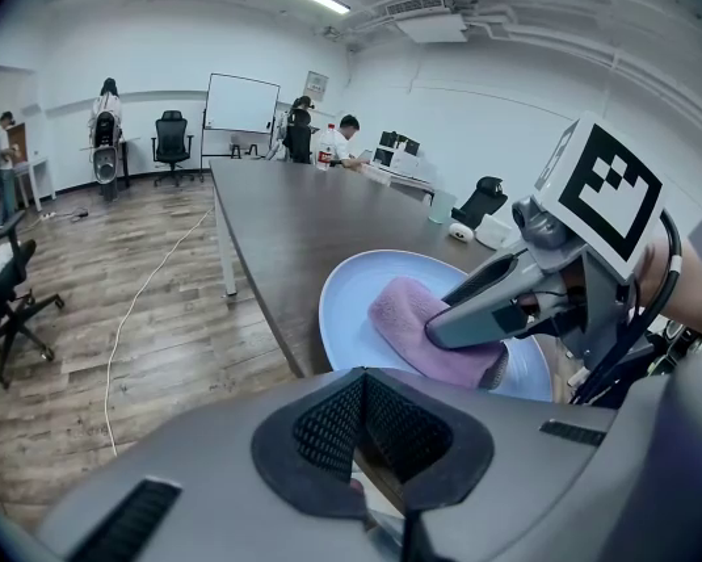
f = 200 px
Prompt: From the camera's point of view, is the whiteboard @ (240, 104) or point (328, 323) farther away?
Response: the whiteboard @ (240, 104)

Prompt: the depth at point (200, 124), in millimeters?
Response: 2367 mm

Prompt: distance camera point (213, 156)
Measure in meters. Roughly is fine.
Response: 2.84 m

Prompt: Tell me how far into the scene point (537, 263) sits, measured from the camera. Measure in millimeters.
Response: 91 mm

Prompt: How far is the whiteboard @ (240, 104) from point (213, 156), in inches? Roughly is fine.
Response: 42 in

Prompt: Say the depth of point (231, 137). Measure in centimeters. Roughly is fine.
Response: 280 cm

